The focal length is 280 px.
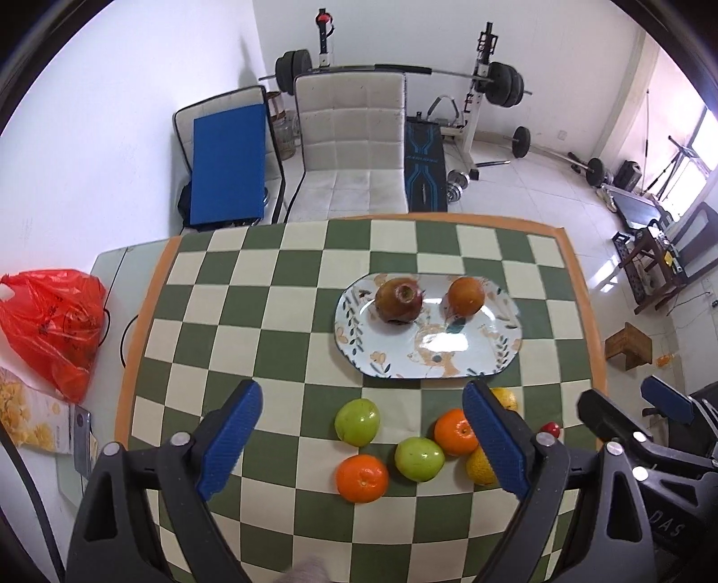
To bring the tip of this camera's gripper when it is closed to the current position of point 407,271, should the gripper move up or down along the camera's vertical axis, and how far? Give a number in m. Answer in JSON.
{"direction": "up", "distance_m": 0.087}

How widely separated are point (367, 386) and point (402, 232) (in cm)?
27.2

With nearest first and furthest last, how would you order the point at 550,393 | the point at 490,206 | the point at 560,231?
the point at 550,393, the point at 560,231, the point at 490,206

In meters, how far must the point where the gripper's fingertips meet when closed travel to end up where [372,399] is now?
0.240

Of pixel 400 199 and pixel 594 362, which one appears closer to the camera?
pixel 594 362

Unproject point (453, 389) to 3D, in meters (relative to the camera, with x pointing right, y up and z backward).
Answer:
(0.126, -0.120, -0.352)

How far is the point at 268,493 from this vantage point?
0.953 feet

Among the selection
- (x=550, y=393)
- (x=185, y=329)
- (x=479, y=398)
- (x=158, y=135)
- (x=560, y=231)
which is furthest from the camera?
(x=158, y=135)

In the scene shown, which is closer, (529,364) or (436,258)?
(529,364)

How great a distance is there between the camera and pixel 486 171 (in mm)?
1671

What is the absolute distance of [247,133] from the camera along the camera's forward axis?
2.497ft

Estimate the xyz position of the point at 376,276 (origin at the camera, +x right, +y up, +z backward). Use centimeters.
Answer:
(2.2, 3.9, -40.6)

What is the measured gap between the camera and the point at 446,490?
0.289m

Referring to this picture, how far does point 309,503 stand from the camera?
0.938 ft

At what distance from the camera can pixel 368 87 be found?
0.732m

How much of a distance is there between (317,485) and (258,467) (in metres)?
0.084

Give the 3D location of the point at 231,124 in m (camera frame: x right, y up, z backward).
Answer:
(-0.460, 0.630, -0.741)

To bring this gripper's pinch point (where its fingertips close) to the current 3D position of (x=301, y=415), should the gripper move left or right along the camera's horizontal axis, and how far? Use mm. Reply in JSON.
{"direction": "left", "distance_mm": 80}

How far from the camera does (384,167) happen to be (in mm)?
1002

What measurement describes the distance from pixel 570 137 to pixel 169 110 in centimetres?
292.9

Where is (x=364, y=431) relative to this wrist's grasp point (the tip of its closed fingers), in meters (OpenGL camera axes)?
(0.003, -0.115, -0.165)

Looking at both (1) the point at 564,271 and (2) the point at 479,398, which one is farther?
(1) the point at 564,271

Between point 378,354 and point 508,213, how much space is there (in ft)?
5.085

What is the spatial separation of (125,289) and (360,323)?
1.747ft

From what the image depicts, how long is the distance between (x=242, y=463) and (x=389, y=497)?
20.3 centimetres

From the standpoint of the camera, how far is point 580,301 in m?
0.404

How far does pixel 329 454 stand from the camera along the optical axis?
12.53 inches
